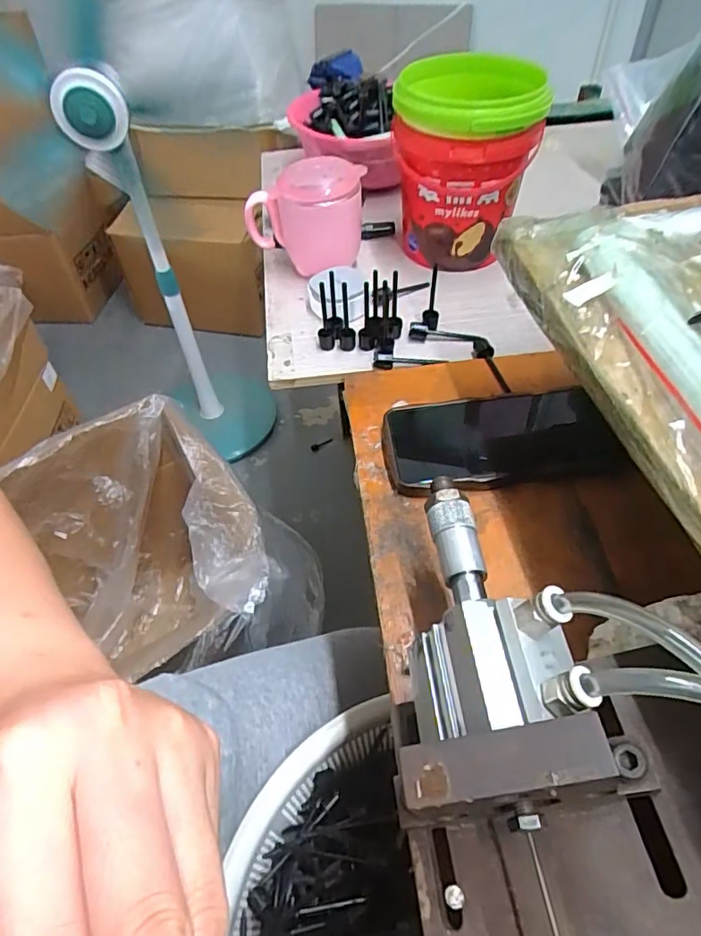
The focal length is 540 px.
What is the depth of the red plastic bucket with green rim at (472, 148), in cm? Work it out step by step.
Edges: (472, 52), (472, 271)
Real size ≈ 21.4 cm
Size in pixels = 271 − 52 = 219 px
Depth = focal length × real size ÷ size in pixels = 540 × 21.4 ÷ 219 = 52.8 cm
